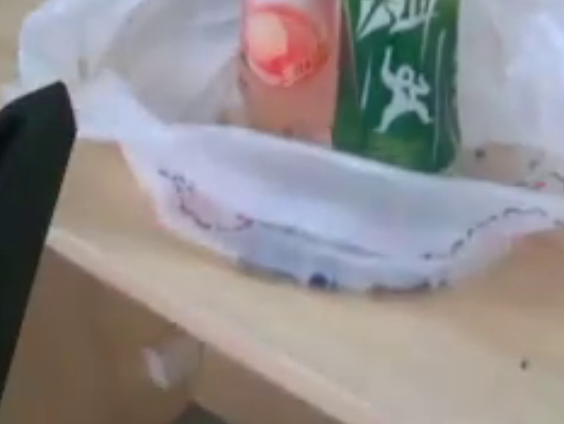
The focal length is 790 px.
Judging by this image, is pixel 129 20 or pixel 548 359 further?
pixel 129 20

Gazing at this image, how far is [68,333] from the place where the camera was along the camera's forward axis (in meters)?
1.18

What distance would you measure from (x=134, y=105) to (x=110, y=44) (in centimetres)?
6.8

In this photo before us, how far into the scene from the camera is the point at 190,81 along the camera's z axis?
495 mm

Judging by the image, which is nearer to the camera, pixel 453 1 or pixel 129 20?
pixel 453 1

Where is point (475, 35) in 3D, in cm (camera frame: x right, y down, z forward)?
(9.9, -8.9, 38.8)

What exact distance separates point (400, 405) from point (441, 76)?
6.12 inches

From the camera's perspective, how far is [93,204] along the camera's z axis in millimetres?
426

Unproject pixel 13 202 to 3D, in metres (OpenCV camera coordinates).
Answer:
(-0.034, -0.001, 0.104)

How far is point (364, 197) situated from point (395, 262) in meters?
0.03

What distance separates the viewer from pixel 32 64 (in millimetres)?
426

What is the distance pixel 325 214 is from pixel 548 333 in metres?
0.11

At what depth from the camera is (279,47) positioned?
0.43 meters

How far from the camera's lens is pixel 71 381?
4.000 ft

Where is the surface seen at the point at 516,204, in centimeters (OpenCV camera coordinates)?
(10.1, -0.3, 33.1)

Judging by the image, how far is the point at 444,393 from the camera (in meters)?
0.31

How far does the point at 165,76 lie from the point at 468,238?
0.24 meters

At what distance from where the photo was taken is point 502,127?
37.7 cm

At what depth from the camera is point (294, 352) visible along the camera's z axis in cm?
33.4

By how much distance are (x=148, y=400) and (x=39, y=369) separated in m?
0.26
